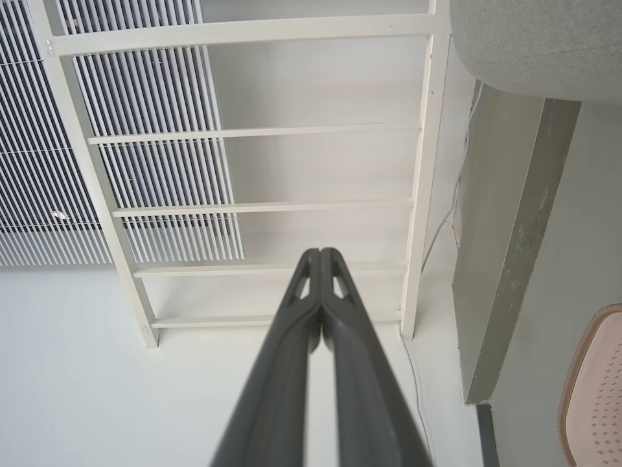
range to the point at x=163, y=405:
0.97 meters.
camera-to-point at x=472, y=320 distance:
0.90 meters.
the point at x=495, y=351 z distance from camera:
0.84 meters.
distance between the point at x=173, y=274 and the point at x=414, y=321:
0.74 meters.
